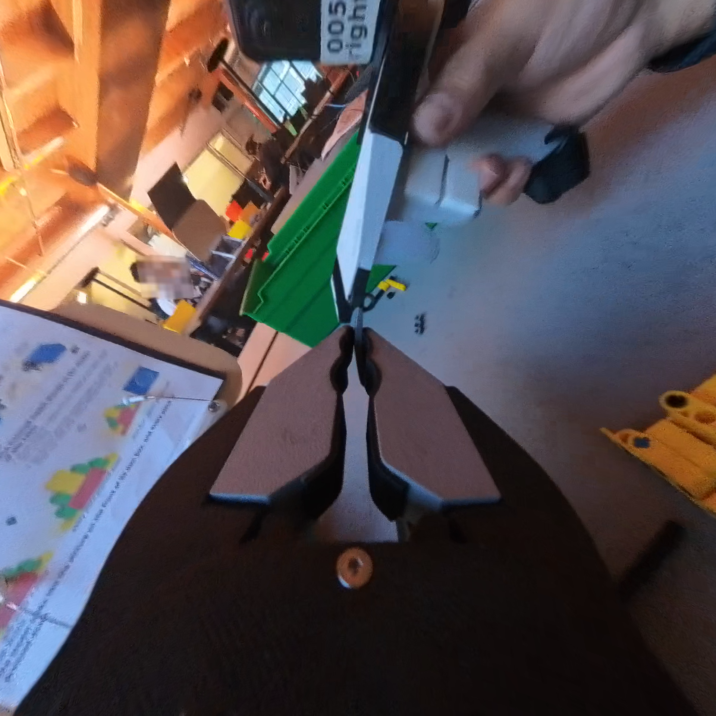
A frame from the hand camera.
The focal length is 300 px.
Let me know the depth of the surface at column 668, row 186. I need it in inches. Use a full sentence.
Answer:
Along the camera's viewing axis, the surface at column 668, row 186 is 7 in out.
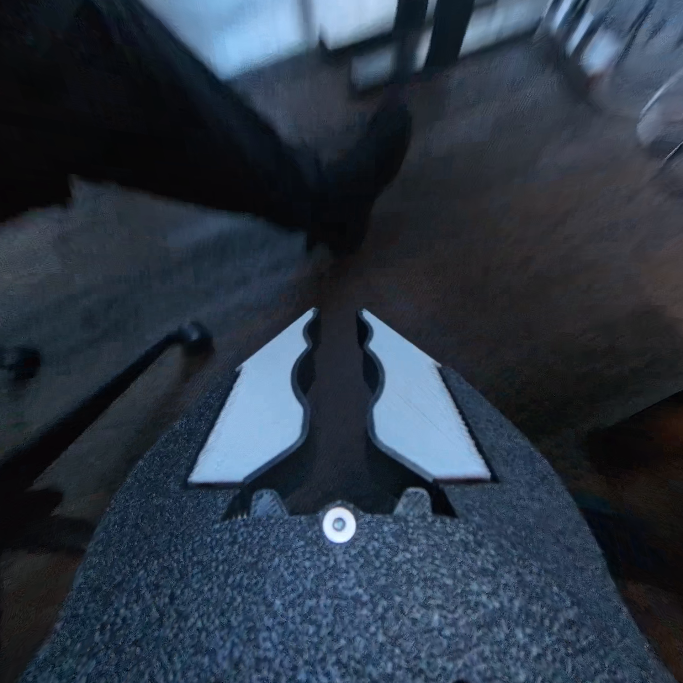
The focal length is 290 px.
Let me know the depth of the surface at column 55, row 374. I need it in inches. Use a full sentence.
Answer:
Along the camera's viewing axis, the surface at column 55, row 374 is 24 in out.
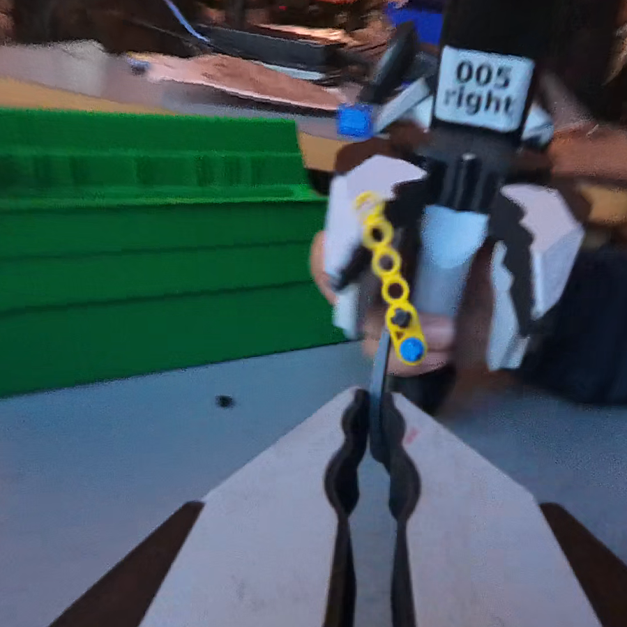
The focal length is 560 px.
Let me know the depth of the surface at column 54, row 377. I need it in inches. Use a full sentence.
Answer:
Along the camera's viewing axis, the surface at column 54, row 377 is 13 in out.
